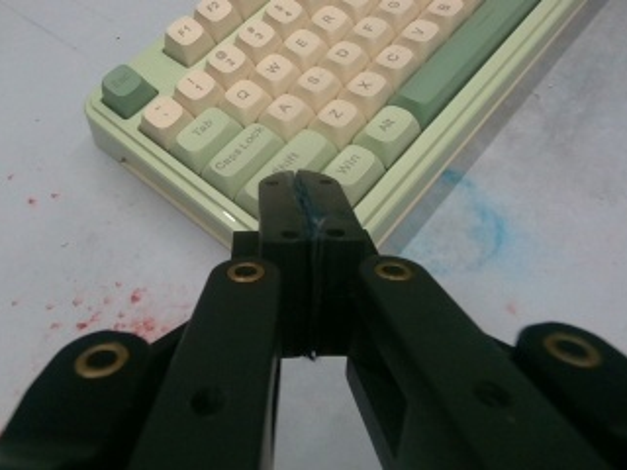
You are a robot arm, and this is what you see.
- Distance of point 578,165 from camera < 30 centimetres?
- yes
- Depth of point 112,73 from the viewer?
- 17.6 centimetres
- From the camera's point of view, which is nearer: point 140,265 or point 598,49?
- point 140,265
